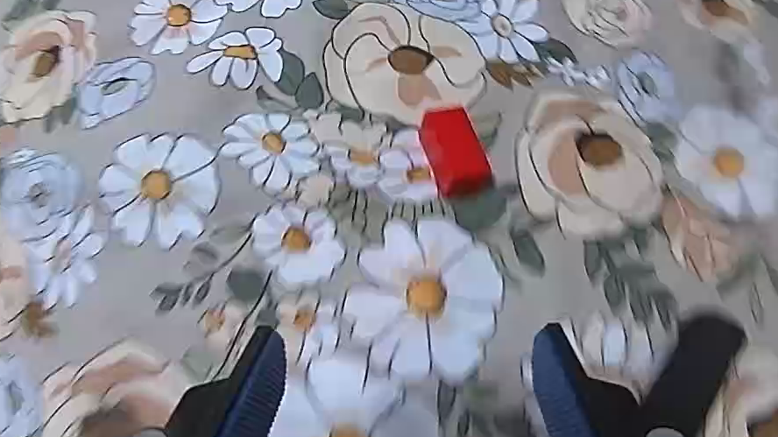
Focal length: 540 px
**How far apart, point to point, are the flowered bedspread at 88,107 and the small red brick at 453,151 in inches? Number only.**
8.1

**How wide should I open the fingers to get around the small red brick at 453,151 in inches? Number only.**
1.0

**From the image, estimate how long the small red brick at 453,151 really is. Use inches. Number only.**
1.7

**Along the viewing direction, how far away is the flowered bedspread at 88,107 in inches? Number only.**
10.3

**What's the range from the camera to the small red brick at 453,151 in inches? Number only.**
9.8

